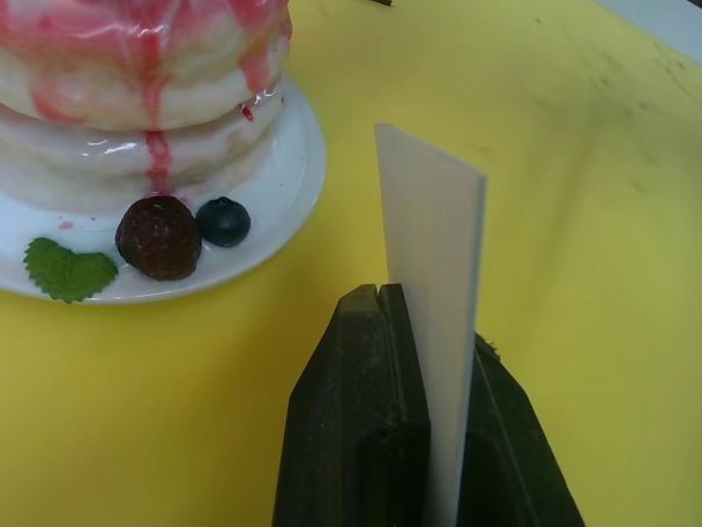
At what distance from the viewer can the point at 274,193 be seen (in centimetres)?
12.8

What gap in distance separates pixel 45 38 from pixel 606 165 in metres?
0.236

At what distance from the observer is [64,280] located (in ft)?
0.312

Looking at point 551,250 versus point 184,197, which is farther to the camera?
point 551,250

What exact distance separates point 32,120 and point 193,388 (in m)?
0.066

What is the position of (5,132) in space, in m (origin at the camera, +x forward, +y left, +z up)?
(0.090, 0.069, 0.026)

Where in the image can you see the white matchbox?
(428, 288)

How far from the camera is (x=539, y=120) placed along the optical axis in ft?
0.754

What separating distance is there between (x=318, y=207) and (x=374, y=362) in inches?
3.65

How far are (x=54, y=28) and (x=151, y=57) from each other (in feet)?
0.047

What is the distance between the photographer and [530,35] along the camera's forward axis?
0.284 meters

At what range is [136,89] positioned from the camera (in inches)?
3.29

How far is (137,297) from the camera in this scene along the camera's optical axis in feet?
0.323

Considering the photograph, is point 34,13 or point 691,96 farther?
point 691,96

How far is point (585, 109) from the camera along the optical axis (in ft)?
0.828

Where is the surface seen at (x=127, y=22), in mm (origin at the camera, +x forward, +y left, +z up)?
(75, 37, 40)

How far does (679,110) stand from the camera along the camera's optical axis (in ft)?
0.947

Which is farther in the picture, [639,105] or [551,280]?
[639,105]
